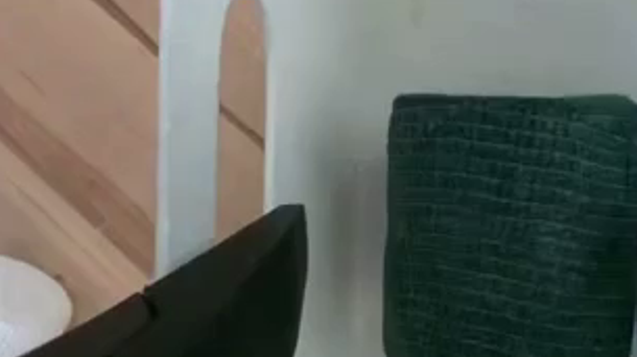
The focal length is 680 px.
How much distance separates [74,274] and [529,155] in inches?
5.00

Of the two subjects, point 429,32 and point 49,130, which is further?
point 49,130

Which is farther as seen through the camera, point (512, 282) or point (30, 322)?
point (30, 322)

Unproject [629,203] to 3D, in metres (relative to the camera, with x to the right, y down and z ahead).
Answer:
(0.051, 0.004, 0.106)

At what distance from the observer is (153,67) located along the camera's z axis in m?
0.176

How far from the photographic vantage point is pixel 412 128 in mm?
116

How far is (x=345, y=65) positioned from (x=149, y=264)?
0.234ft

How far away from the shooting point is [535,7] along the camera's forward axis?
0.487 feet

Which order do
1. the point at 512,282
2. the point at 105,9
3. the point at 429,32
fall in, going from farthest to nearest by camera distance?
the point at 105,9 > the point at 429,32 > the point at 512,282

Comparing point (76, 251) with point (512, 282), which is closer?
point (512, 282)

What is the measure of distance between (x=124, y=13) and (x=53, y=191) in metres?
0.049

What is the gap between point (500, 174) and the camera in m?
0.108

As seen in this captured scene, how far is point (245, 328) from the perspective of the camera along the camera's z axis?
81 mm

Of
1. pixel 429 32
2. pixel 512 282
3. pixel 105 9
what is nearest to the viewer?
pixel 512 282

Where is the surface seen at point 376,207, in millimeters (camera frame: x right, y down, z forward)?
(14, 7, 163)

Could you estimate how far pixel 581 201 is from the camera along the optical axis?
0.344ft

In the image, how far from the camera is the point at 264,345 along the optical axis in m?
0.087

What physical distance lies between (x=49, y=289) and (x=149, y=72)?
5.8 centimetres

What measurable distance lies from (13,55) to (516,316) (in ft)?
0.471

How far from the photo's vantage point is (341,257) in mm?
163

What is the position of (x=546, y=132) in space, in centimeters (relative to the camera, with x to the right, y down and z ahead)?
(3.7, -0.7, 10.5)

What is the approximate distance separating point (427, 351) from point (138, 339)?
60 millimetres

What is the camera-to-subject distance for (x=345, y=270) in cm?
16.4
